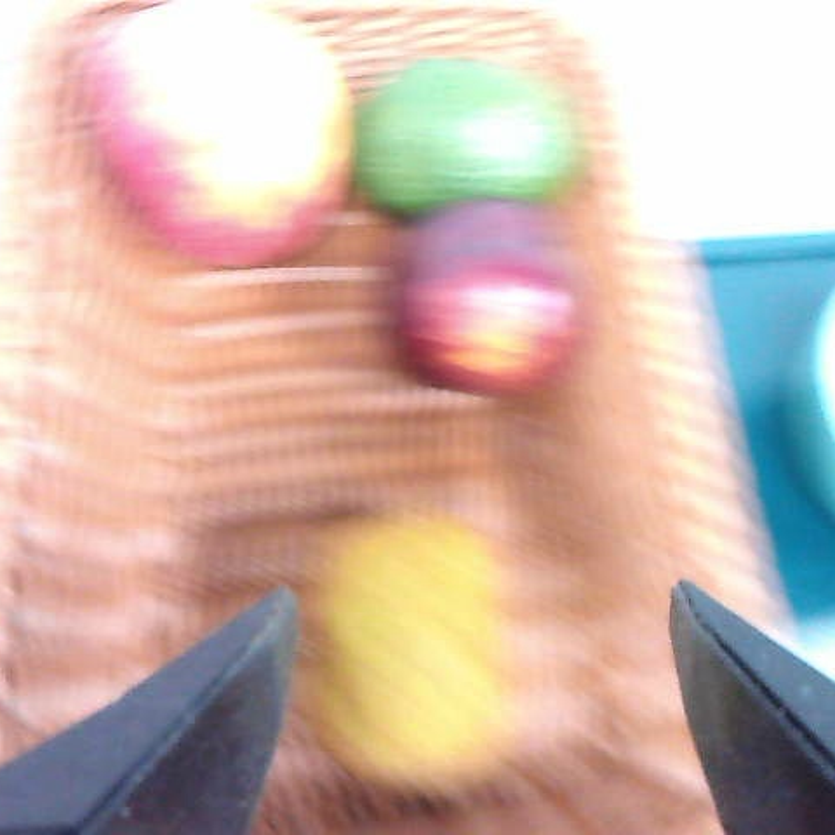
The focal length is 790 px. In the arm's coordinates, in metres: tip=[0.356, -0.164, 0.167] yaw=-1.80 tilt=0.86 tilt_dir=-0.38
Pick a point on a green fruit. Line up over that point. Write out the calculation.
Green fruit: at (465, 134)
Going straight down, the gripper lands at: (434, 699)
Gap right in the picture ~ 0.003 m
Gap up in the picture ~ 0.172 m
Picture right, in the arm's axes = (cos(yaw), sin(yaw)) = (cos(-1.80), sin(-1.80)) = (-0.227, -0.974)
Picture up, in the arm's axes = (-sin(yaw), cos(yaw)) = (0.974, -0.227)
Move = gap right * picture right + gap up * picture up = 0.003 * (-0.227, -0.974) + 0.172 * (0.974, -0.227) = (0.167, -0.042) m
Target = tip + move = (0.356, -0.164) + (0.167, -0.042) = (0.523, -0.206) m
Length of the move = sqrt(0.167**2 + (-0.042)**2) = 0.172 m
Lined up before the move (within 0.02 m)? 0.172 >= 0.02, so no
